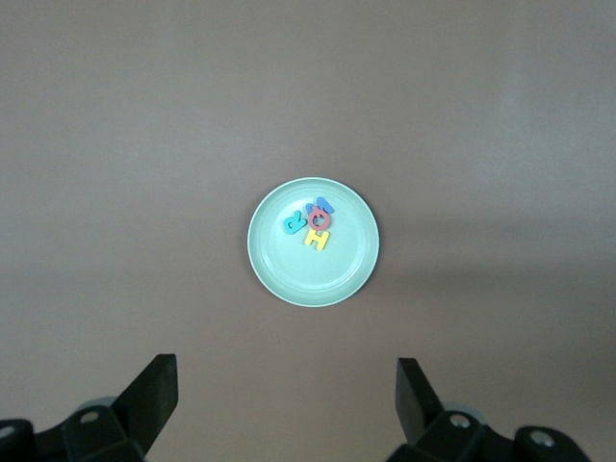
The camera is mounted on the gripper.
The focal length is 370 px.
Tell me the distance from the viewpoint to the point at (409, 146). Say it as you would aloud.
Five hundred sixty-eight millimetres
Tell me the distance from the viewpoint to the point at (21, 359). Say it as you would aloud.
Six hundred forty millimetres
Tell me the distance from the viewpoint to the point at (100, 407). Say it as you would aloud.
One hundred fourteen millimetres
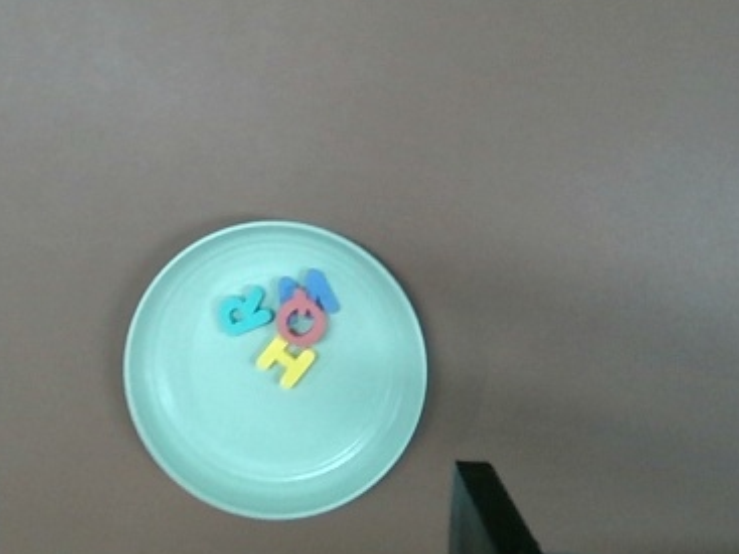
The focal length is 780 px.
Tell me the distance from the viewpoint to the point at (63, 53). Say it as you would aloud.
Five hundred six millimetres
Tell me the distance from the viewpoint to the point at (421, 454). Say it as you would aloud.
Five hundred sixty millimetres
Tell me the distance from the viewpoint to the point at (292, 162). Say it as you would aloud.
Five hundred twenty-seven millimetres
